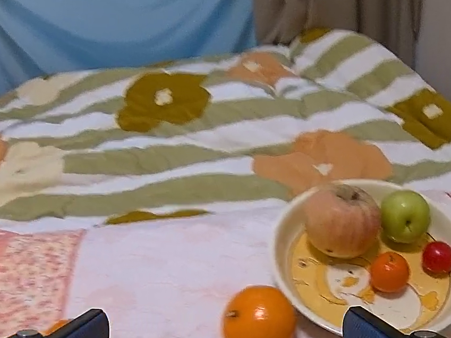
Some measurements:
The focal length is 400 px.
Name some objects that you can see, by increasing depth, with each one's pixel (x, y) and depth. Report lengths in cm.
orange fruit: [389, 272], 32.4 cm
green apple: [405, 216], 35.2 cm

